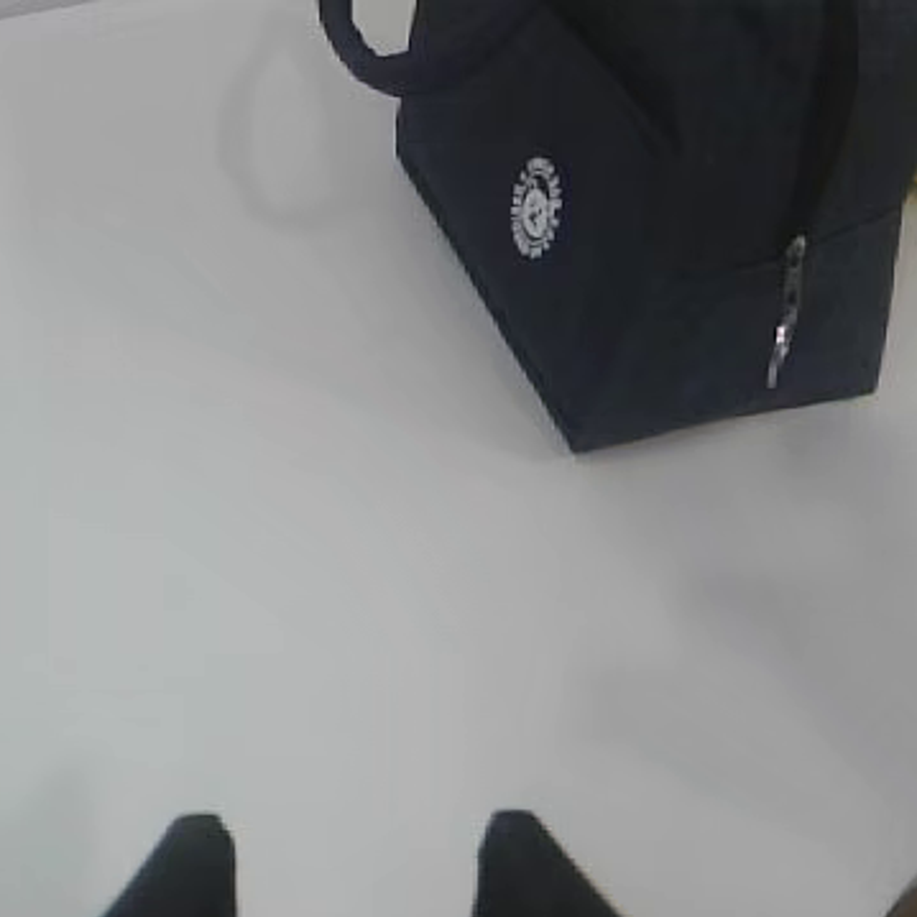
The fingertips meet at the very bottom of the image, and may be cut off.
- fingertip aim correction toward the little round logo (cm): 7 right; 3 up
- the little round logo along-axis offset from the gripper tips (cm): 37
